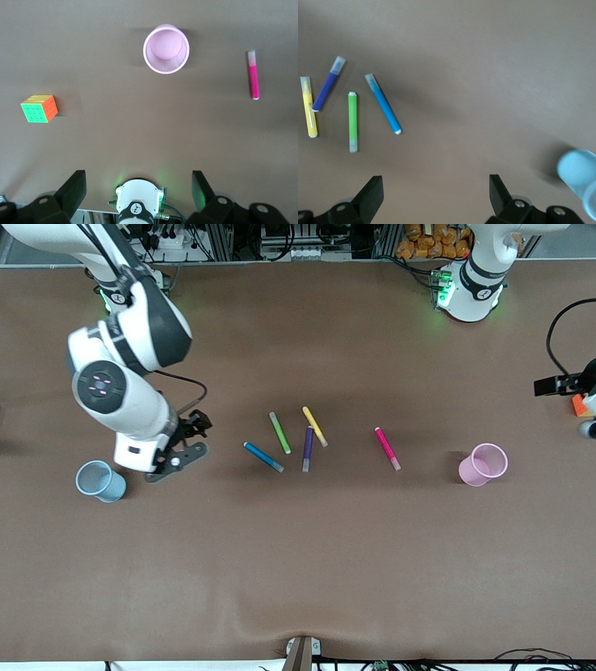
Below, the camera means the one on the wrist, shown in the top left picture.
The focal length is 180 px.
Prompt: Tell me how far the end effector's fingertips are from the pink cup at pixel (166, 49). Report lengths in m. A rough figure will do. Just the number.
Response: 0.35

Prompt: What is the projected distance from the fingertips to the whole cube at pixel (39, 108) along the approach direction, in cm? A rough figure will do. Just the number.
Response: 33

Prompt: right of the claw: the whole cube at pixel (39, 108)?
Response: no

